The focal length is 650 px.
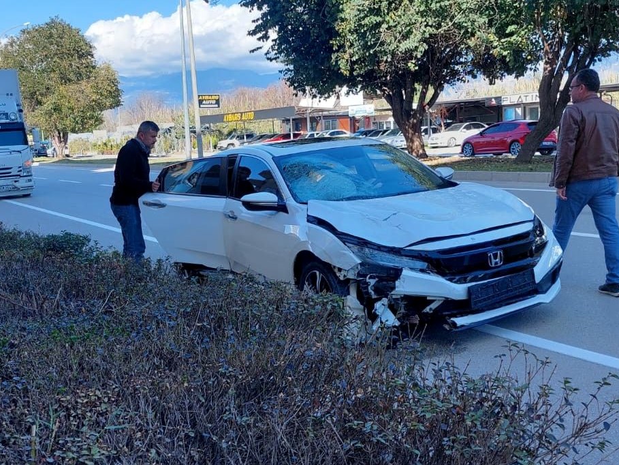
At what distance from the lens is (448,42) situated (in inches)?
818

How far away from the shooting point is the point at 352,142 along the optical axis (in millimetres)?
6453

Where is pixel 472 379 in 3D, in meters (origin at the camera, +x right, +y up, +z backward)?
(0.66, -0.60, -2.69)

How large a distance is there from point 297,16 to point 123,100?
3373 cm

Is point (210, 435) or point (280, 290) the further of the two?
point (280, 290)

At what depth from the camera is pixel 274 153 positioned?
617cm

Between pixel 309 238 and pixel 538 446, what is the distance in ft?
9.53

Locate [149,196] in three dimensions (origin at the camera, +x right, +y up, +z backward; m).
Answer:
(-1.87, 0.42, -7.48)

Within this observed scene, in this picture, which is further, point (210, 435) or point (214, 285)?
point (214, 285)

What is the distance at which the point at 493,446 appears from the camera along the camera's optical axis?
88.7 inches

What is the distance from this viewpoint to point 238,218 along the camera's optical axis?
6081mm

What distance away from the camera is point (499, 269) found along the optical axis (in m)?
4.79

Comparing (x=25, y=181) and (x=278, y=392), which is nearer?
(x=278, y=392)

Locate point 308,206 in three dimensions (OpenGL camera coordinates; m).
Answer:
(-0.01, 0.21, -5.28)

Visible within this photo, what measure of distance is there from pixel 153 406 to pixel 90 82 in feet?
163

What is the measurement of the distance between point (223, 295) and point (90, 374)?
3.98ft

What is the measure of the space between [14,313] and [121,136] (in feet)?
218

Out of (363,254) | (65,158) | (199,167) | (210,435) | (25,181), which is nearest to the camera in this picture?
(210,435)

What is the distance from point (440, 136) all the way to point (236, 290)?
1482 inches

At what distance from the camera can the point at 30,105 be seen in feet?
168

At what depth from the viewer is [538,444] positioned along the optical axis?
2.38m

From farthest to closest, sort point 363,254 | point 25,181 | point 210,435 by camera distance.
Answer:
point 25,181 > point 363,254 > point 210,435

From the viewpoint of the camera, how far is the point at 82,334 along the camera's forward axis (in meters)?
3.41
